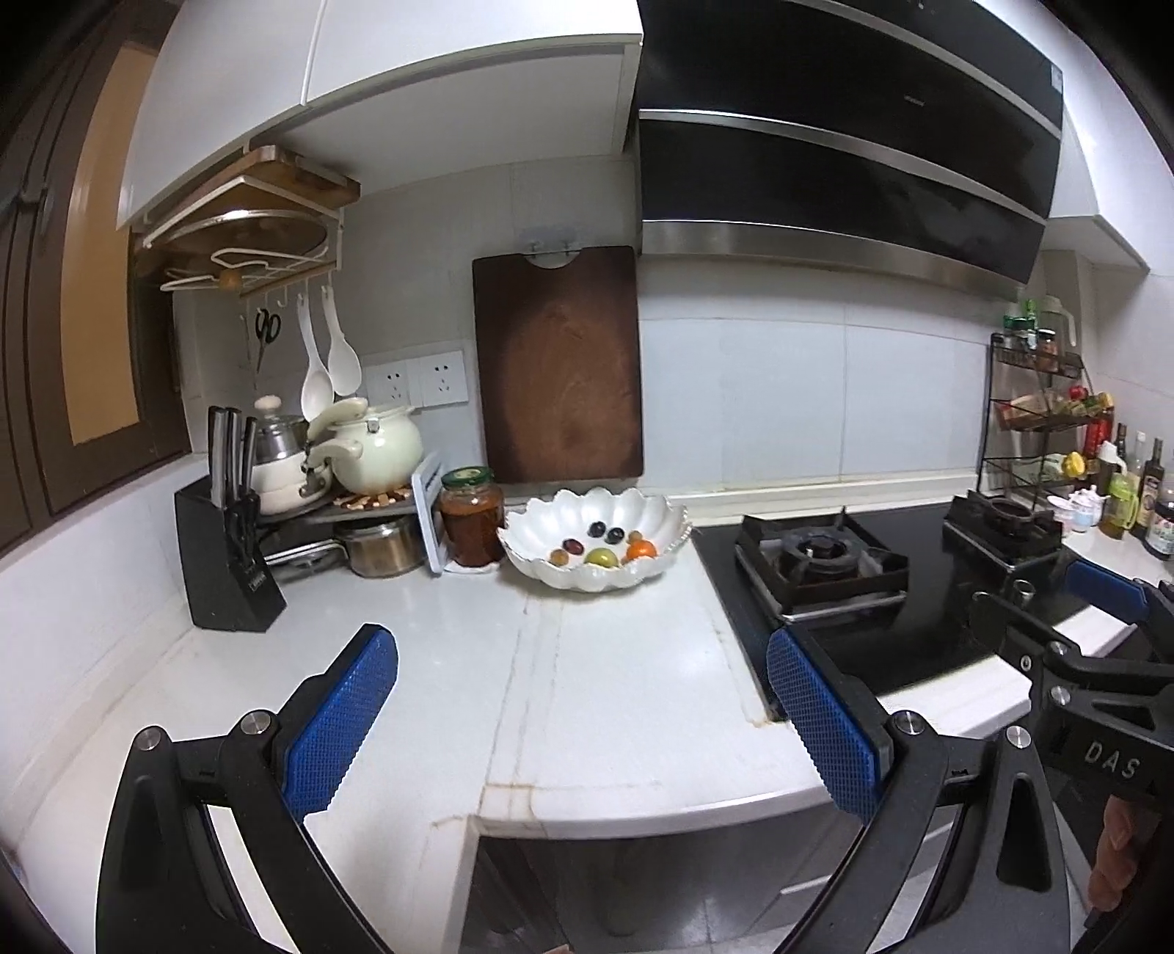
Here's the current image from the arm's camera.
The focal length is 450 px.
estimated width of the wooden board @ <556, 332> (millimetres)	264
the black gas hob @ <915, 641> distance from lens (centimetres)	40.5
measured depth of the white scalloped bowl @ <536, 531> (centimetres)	73.2
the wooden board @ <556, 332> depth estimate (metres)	0.691
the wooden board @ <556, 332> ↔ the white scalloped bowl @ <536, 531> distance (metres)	0.325
